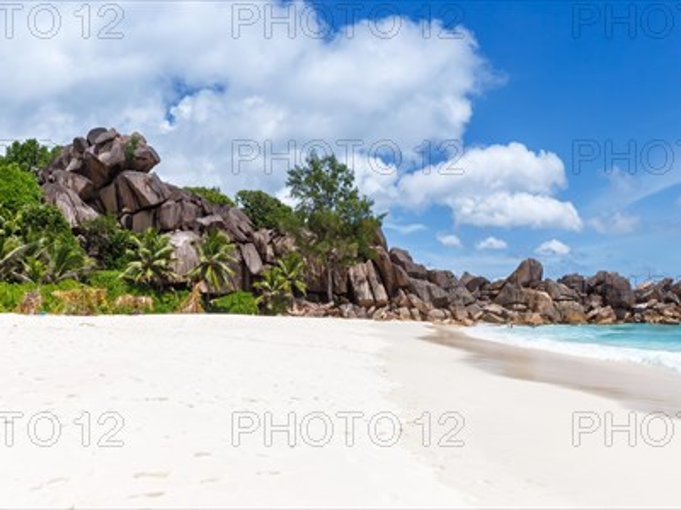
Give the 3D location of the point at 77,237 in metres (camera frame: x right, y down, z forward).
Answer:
(-23.79, -1.62, 54.70)

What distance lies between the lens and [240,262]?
58155 mm

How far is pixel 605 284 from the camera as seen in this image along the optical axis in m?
68.5

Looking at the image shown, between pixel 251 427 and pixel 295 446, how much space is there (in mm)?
782

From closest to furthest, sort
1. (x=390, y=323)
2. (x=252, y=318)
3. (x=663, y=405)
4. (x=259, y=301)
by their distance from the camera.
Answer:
(x=663, y=405), (x=252, y=318), (x=390, y=323), (x=259, y=301)

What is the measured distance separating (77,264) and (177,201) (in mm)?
19252

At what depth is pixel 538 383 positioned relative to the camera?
39.5 feet

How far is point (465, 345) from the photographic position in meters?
25.1

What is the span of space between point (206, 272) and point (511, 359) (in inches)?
1433

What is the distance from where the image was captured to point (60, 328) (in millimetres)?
18010

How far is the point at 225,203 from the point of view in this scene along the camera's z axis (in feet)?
237

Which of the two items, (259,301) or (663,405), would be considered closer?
(663,405)

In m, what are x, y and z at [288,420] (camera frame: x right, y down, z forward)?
(-0.61, 1.99, 6.94)

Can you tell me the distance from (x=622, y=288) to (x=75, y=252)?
59.2 meters

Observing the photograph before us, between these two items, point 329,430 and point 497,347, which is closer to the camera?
point 329,430

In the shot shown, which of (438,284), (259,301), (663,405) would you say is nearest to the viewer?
(663,405)

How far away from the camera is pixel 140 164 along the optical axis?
2506 inches

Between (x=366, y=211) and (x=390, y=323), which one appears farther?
(x=366, y=211)

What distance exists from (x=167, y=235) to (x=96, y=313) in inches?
799

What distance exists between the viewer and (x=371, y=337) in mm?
26689

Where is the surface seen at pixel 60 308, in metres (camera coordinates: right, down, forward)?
(-15.08, 2.92, 32.66)

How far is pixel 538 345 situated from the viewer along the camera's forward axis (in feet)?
84.2

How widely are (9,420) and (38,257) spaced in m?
40.0
